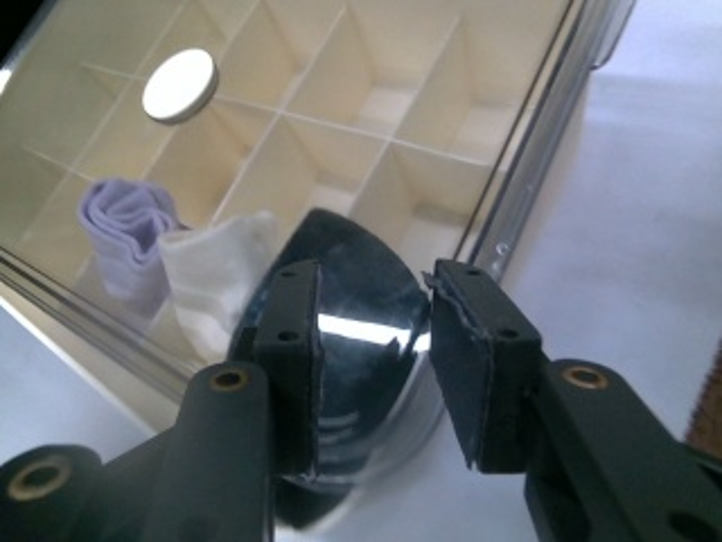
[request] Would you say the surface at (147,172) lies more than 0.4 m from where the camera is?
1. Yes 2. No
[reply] 2. No
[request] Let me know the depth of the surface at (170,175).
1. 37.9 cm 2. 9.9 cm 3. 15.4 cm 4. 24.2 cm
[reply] 4. 24.2 cm
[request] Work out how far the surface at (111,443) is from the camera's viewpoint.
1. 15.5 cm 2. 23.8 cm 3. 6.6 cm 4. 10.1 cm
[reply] 2. 23.8 cm
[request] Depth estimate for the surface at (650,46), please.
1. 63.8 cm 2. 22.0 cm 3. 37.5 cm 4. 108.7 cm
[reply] 2. 22.0 cm
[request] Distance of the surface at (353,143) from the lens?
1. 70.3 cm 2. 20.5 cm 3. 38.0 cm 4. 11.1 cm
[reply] 2. 20.5 cm
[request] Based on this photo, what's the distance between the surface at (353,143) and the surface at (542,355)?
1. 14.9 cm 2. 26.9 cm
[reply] 1. 14.9 cm
